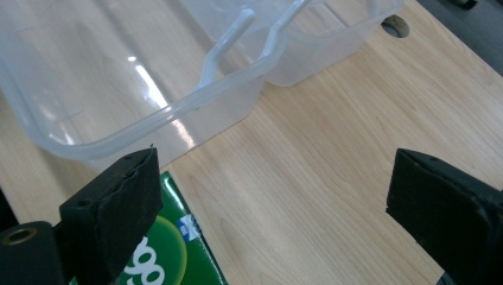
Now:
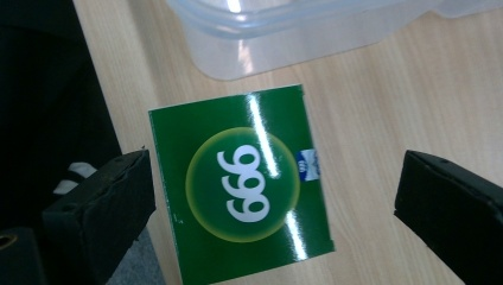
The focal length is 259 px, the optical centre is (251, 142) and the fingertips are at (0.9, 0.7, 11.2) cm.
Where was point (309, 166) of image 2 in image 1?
[189, 228]
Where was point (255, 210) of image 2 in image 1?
[153, 280]
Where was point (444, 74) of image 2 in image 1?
[306, 121]
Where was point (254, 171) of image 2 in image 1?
[145, 247]
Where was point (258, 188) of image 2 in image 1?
[151, 260]
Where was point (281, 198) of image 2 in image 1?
[173, 263]
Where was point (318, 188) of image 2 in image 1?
[202, 244]
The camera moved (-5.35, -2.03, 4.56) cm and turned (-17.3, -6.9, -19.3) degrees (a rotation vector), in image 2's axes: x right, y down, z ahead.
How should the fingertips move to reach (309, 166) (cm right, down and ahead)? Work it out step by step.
Same point in image 1: (189, 228)
Lens distortion: small
Corrected for the turn = (189, 228) rotated by (17.3, 6.9, 19.3) degrees = (212, 129)
Parallax in x = 212 − 309 = -97 px
Pixels from centre = 212 − 251 = -39 px
Depth = (focal length × move right − pixels from centre × move ahead) ÷ parallax = (259 × (-5.35) − (-39) × 4.56) ÷ (-97) = (-1385.65 − (-177.84)) ÷ (-97) = -1207.81 ÷ (-97) = 12.5 cm
Right of the camera = (x − centre x) × depth ÷ focal length = (309 − 251) × 12.5 ÷ 259 = 2.8 cm
Down from the camera = (y − centre y) × depth ÷ focal length = (166 − 142) × 12.5 ÷ 259 = 1.2 cm
Offset = (right, down, depth) − fingertips = (2.8, 1.2, 12.5) − (0.9, 0.7, 11.2) = (1.9, 0.5, 1.3) cm
Between the fingers? maybe
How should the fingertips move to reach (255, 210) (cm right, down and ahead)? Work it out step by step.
Same point in image 1: (153, 280)
Lens distortion: small
Corrected for the turn = (153, 280) rotated by (17.3, 6.9, 19.3) degrees = (171, 160)
Parallax in x = 171 − 255 = -84 px
Pixels from centre = 171 − 251 = -80 px
Depth = (focal length × move right − pixels from centre × move ahead) ÷ parallax = (259 × (-5.35) − (-80) × 4.56) ÷ (-84) = (-1385.65 − (-364.8)) ÷ (-84) = -1020.85 ÷ (-84) = 12.2 cm
Right of the camera = (x − centre x) × depth ÷ focal length = (255 − 251) × 12.2 ÷ 259 = 0.2 cm
Down from the camera = (y − centre y) × depth ÷ focal length = (210 − 142) × 12.2 ÷ 259 = 3.2 cm
Offset = (right, down, depth) − fingertips = (0.2, 3.2, 12.2) − (0.9, 0.7, 11.2) = (-0.7, 2.5, 1.0) cm
Between the fingers? no
